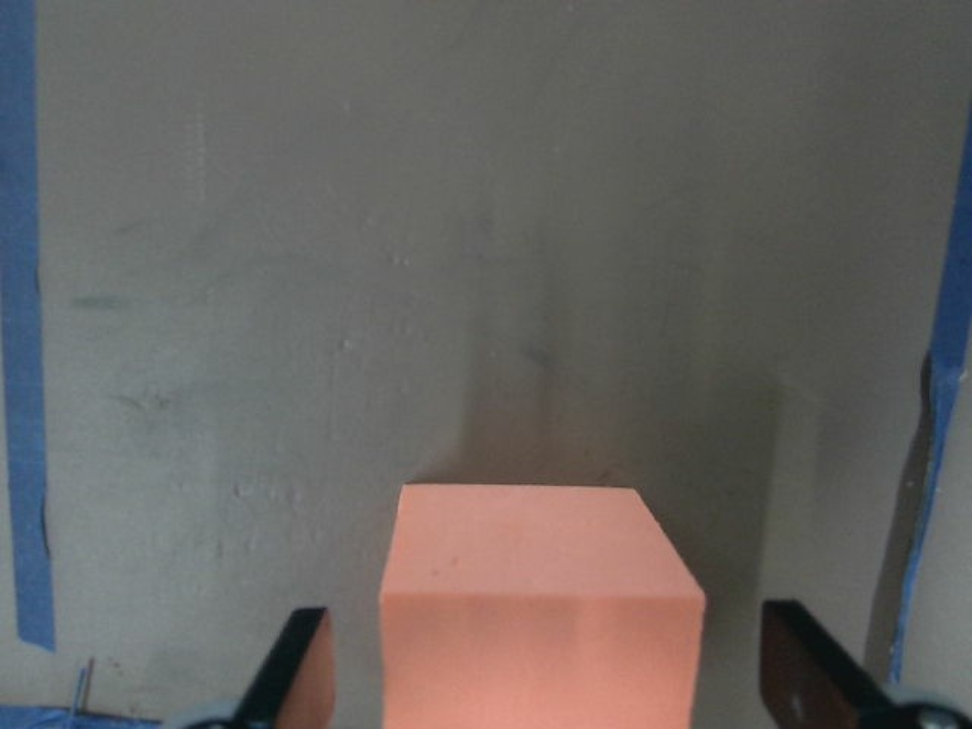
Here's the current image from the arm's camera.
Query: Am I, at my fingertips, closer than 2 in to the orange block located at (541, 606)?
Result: yes
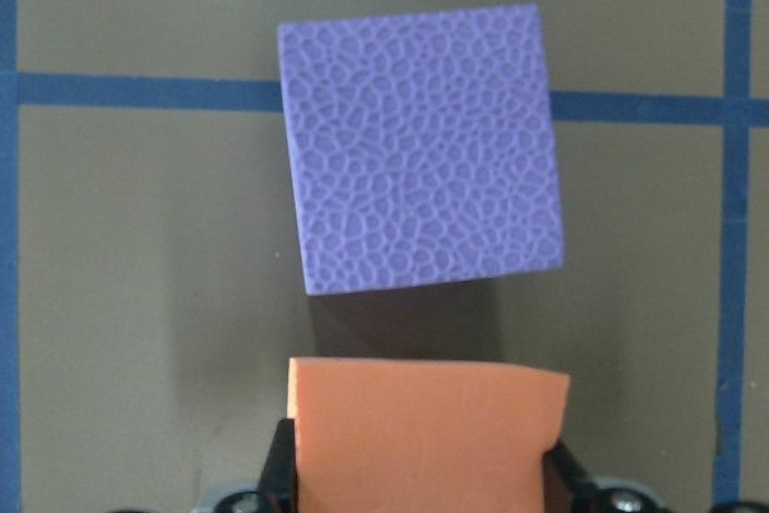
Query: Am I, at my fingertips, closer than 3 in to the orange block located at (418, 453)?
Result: yes
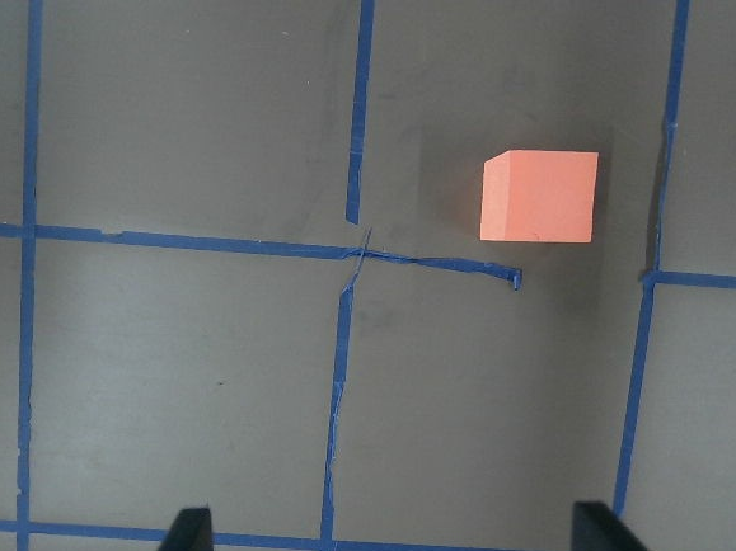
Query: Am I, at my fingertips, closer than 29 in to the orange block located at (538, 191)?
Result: yes
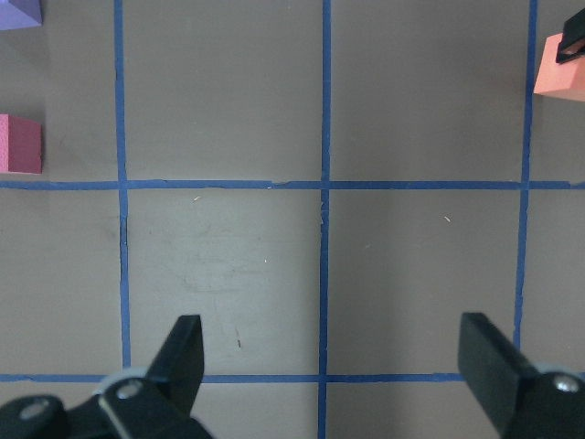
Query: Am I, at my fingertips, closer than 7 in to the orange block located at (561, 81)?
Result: no
